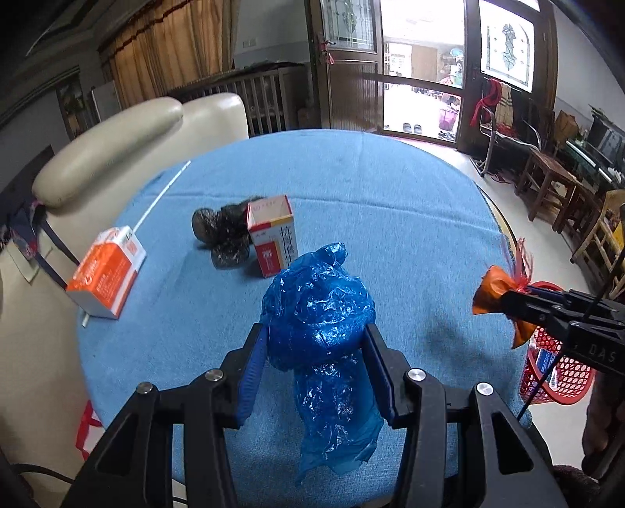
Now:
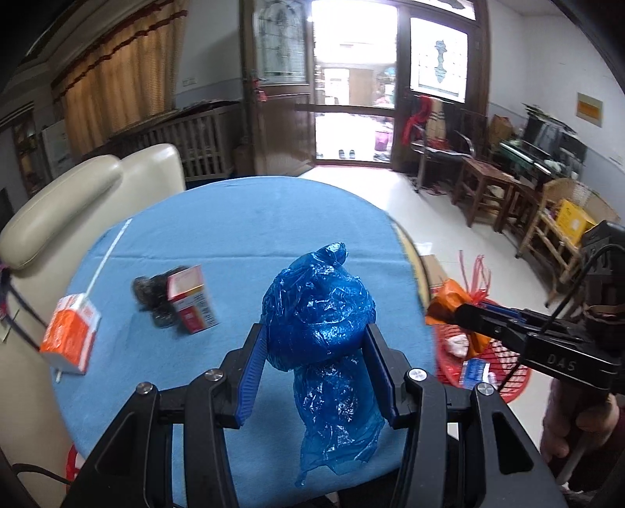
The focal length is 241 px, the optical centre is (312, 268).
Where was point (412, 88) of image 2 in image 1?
[482, 70]
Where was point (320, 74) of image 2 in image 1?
[385, 46]
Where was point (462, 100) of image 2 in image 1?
[530, 90]
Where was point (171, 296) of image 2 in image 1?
[250, 225]
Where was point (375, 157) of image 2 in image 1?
[440, 135]
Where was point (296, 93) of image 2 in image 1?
[364, 60]
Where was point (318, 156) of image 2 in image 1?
[385, 127]
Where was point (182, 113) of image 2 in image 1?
[243, 72]
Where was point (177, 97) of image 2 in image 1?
[236, 58]
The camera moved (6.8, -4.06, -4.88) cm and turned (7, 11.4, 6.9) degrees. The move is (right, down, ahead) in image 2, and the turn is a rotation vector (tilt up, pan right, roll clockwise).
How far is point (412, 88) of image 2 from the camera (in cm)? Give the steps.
Match in image 1: (482, 70)
Lens distortion: too large to triangulate
Estimated depth ≈ 185.2 cm
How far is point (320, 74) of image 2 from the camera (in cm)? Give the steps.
Match in image 1: (385, 46)
Lens distortion: too large to triangulate
Estimated depth ≈ 202.2 cm
